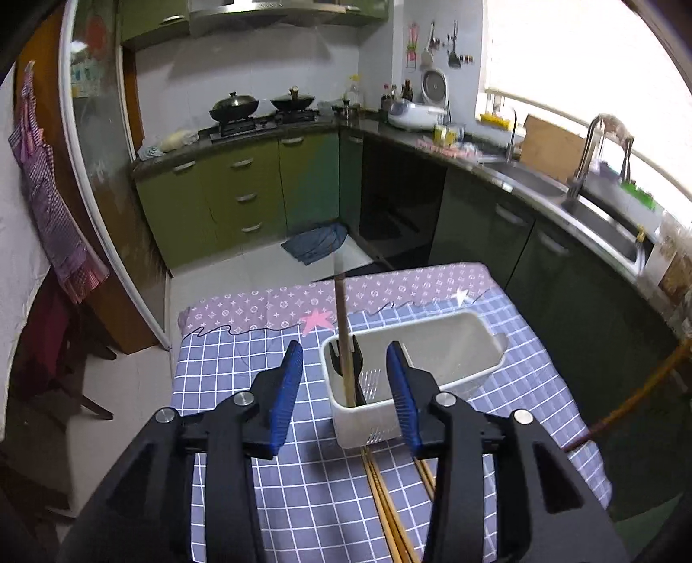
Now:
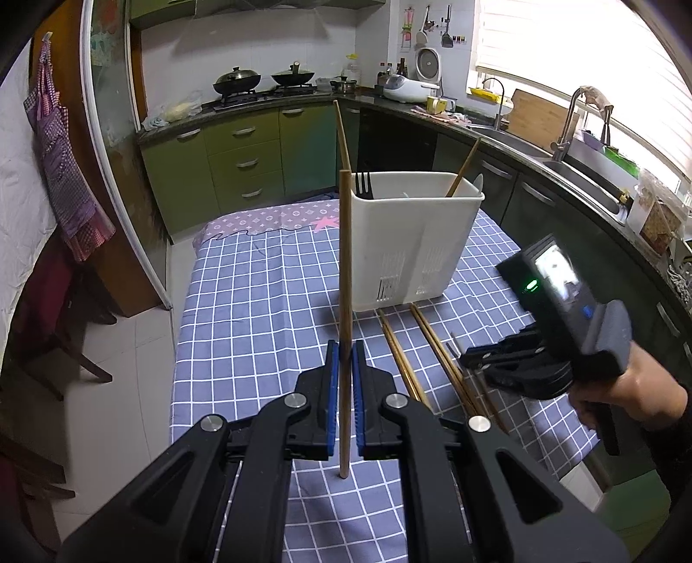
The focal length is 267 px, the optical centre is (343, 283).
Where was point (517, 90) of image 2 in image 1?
[529, 116]
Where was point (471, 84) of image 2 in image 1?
[480, 108]
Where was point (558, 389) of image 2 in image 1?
moved
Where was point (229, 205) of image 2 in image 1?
[228, 240]
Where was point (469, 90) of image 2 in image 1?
[479, 116]
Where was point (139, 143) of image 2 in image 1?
[133, 176]
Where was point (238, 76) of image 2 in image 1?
[235, 103]
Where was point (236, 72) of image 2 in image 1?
[233, 98]
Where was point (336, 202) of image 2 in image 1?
[330, 286]
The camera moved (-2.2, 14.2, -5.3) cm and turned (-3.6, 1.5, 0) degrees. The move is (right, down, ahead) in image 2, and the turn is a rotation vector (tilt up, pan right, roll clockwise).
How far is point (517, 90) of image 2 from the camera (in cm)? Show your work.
Same point in image 1: (529, 116)
Lens distortion: too large to triangulate
Depth by eye ≈ 91.0 cm
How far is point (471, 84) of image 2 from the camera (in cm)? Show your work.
Same point in image 1: (480, 108)
Lens distortion: too large to triangulate
Depth by eye ≈ 113.5 cm
